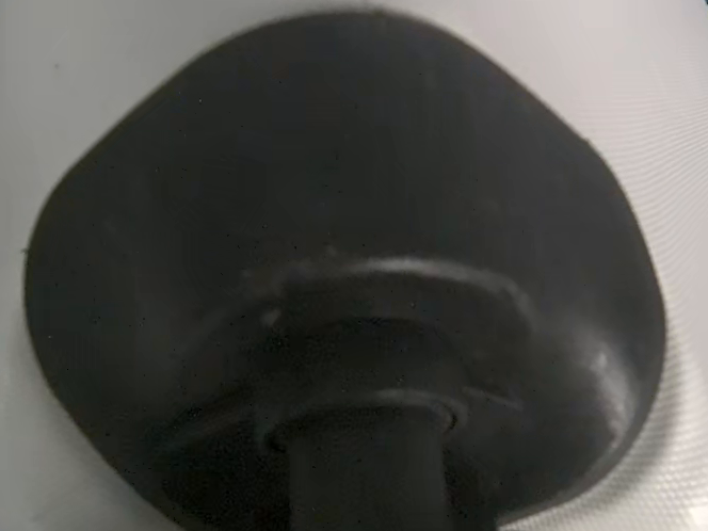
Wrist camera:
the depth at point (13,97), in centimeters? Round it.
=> 10
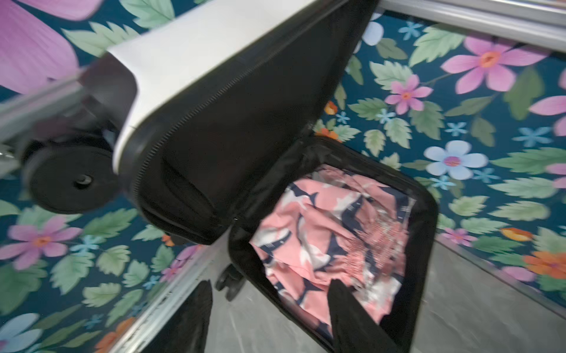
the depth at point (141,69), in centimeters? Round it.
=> 13
